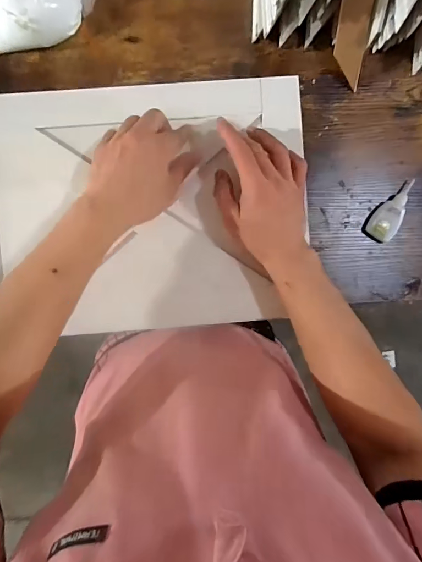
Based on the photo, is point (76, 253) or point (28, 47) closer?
point (76, 253)

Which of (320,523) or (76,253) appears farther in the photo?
(76,253)

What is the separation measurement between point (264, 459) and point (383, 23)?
53.2 cm

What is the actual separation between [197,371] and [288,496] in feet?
0.496

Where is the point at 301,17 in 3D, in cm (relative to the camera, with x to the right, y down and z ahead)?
(12.0, -34.8, 47.2)

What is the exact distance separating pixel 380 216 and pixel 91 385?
47.1 cm

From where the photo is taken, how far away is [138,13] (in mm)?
510

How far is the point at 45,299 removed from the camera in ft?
1.022

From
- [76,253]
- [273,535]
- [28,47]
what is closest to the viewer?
[273,535]

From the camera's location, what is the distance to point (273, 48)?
20.46 inches

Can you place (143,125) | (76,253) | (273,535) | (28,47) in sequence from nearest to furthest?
(273,535) < (76,253) < (143,125) < (28,47)

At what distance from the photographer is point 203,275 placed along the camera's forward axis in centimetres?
43.5

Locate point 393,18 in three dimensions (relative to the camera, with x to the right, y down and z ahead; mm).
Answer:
(230, -331, 452)

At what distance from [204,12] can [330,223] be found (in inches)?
14.25

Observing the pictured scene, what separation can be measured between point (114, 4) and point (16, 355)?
0.499m

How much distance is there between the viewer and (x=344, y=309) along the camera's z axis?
1.308 ft

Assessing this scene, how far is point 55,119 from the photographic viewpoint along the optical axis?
1.389ft

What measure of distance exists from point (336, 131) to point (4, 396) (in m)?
0.529

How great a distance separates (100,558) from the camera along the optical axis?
8.26 inches

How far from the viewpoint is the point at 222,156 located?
410 mm

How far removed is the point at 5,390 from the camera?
0.987 feet

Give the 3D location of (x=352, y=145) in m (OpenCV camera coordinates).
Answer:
(0.210, -0.201, 0.540)

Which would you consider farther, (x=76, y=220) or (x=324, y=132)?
(x=324, y=132)
